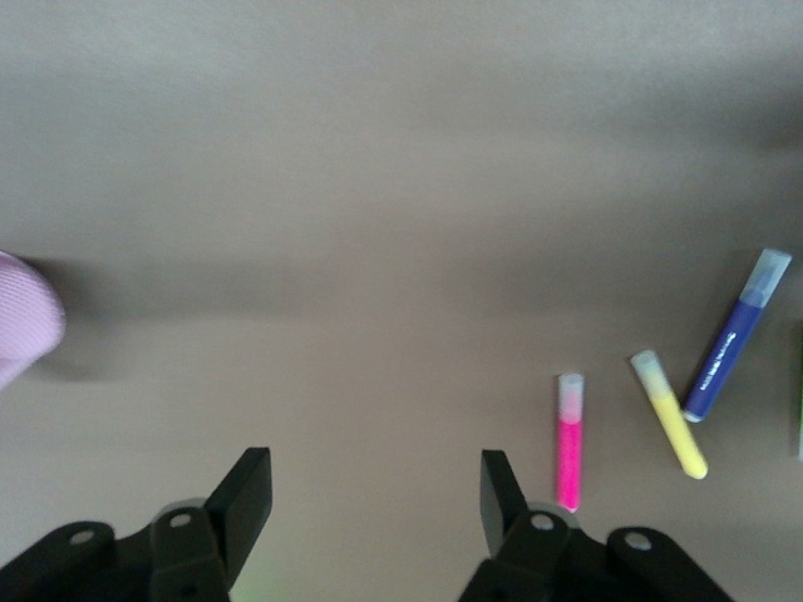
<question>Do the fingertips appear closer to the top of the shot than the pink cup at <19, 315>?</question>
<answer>no</answer>
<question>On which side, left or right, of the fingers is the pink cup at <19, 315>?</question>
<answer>left</answer>
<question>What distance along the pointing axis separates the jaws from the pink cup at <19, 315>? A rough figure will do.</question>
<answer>5 inches</answer>
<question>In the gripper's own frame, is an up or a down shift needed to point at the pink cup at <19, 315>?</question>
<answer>up</answer>
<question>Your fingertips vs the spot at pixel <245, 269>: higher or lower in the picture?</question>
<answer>lower</answer>
